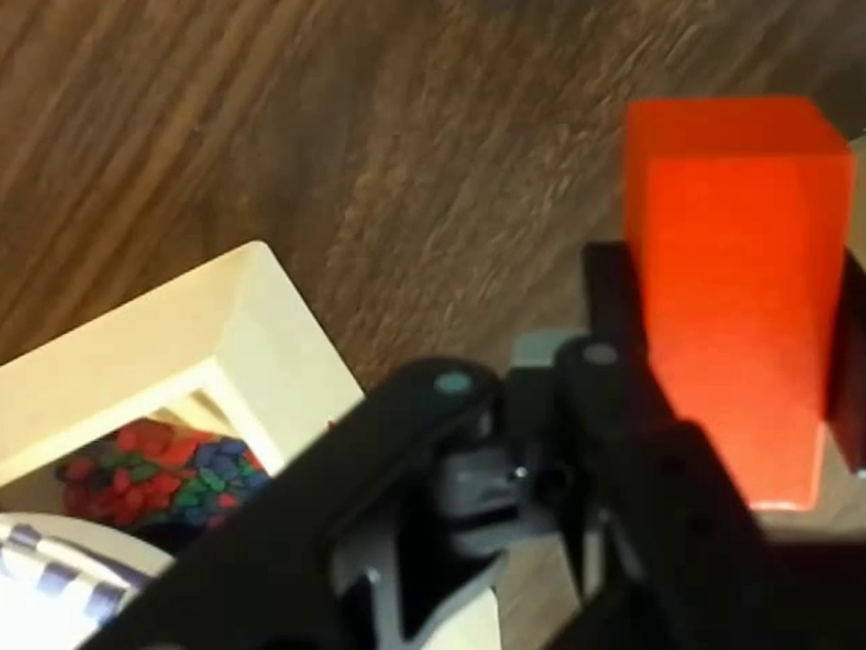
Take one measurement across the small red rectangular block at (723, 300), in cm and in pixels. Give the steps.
Physical span ~ 2.8 cm
Edge pixels: (642, 298), (836, 304)
Span in pixels = sqrt((836 - 642)**2 + (304 - 298)**2) = 194 px
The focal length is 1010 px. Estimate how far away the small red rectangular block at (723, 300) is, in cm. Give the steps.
Depth = focal length * physical span / span in pixels = 1010 * 2.8 / 194 = 14.6 cm
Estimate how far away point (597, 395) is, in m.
0.12
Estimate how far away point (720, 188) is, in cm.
14.5
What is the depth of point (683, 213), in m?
0.15
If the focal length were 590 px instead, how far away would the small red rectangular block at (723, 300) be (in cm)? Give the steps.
Depth = focal length * physical span / span in pixels = 590 * 2.8 / 194 = 8.5 cm
